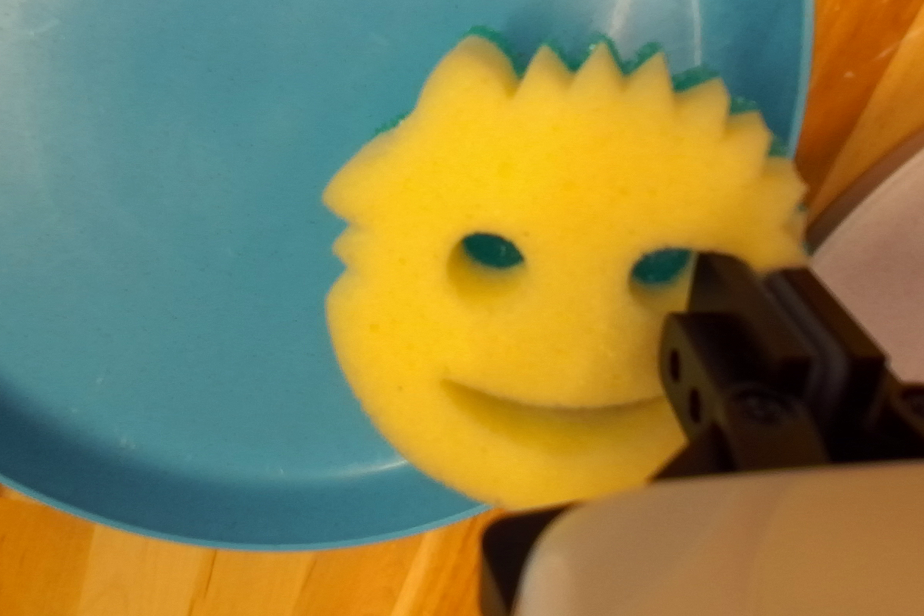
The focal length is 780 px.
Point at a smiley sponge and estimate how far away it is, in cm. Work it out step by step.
Location: (553, 312)
Opposite edges: (410, 461), (667, 66)
Apparent size = sqrt((667 - 410)**2 + (461 - 66)**2) = 471 px
Physical size ~ 9.4 cm
Distance = focal length * physical size / apparent size = 780 * 9.4 / 471 = 15.6 cm
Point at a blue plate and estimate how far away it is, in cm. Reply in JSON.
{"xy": [99, 224], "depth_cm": 20.6}
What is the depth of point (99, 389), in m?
0.23
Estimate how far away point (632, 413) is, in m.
0.17
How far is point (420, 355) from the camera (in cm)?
16.0
